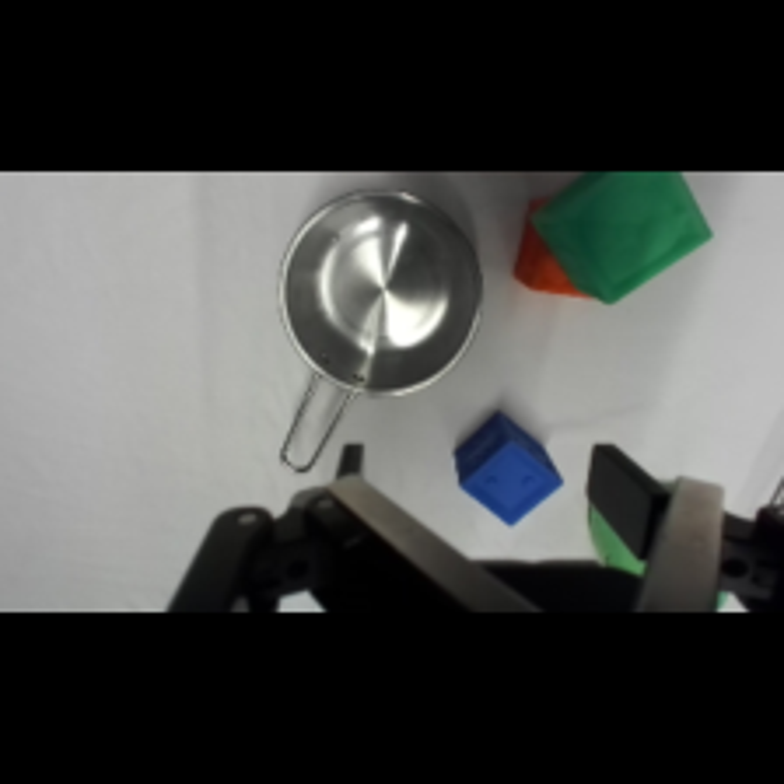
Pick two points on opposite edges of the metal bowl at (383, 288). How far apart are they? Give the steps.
Real size: about 13.5 cm
Edges: (286, 316), (481, 306)
Apparent size = sqrt((481 - 286)^2 + (316 - 306)^2) = 195 px
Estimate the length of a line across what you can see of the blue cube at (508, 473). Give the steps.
Real size: about 7.2 cm
Edges: (470, 435), (537, 502)
Apparent size = sqrt((537 - 470)^2 + (502 - 435)^2) = 95 px
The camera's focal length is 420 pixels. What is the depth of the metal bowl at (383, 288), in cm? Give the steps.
Depth = focal length * real size / apparent size = 420 * 13.5 / 195 = 29.1 cm
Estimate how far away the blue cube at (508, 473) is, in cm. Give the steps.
Depth = focal length * real size / apparent size = 420 * 7.2 / 95 = 31.8 cm
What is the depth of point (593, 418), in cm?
35.0
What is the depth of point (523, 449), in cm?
30.9
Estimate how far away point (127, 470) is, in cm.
38.7
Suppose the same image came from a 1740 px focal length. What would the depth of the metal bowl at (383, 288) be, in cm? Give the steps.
Depth = focal length * real size / apparent size = 1740 * 13.5 / 195 = 120.5 cm
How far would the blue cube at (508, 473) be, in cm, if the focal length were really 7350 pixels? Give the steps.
Depth = focal length * real size / apparent size = 7350 * 7.2 / 95 = 557.1 cm
